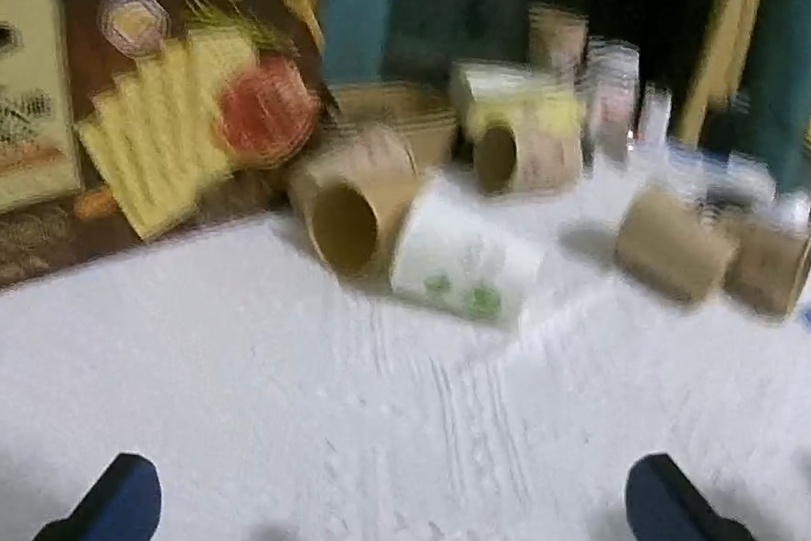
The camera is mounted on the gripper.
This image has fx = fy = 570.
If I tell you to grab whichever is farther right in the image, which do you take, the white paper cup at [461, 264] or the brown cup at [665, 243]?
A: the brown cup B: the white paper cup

A

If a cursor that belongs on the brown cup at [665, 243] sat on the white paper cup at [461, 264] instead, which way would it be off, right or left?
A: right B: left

B

